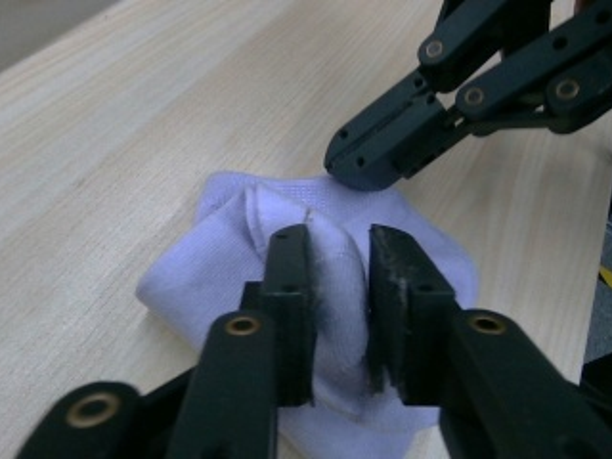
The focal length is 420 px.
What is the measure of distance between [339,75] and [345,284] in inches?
5.37

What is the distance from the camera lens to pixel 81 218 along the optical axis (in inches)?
5.15

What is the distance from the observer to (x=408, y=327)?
0.072 metres

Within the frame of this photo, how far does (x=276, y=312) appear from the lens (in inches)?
2.83

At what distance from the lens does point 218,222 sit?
109 mm

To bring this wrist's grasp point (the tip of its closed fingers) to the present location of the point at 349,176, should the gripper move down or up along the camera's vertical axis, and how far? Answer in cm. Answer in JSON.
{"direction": "up", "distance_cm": 2.4}

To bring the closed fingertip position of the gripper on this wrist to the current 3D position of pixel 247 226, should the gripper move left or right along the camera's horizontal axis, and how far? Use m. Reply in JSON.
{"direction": "left", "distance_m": 0.025}

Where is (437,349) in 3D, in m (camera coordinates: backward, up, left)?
(-0.072, -0.021, -0.023)

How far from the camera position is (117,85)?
157 mm

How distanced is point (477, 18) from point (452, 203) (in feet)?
0.271

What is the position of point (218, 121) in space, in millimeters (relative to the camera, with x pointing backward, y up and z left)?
(-164, 43, 34)

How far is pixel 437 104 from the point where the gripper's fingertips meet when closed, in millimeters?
52

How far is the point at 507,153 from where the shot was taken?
8.32 inches

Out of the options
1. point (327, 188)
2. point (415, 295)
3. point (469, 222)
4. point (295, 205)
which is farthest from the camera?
point (469, 222)

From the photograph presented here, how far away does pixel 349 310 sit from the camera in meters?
0.090

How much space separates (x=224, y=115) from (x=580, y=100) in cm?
12.0

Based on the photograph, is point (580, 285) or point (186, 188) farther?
point (580, 285)

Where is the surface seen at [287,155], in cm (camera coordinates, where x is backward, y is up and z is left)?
(-16.7, 3.0, 0.7)

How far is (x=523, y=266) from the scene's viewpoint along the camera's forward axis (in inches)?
7.08

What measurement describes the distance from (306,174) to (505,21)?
83 millimetres

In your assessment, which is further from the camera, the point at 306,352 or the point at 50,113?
the point at 50,113

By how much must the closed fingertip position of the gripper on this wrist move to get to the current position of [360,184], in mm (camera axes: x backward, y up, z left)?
(-22, 22, -8)

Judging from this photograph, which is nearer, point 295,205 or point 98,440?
point 98,440

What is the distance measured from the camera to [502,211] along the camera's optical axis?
0.191 metres

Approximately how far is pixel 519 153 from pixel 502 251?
65 millimetres

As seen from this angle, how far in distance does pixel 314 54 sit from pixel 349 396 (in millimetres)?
162

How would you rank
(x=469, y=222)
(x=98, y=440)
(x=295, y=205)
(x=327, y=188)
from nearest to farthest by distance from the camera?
(x=98, y=440) → (x=295, y=205) → (x=327, y=188) → (x=469, y=222)
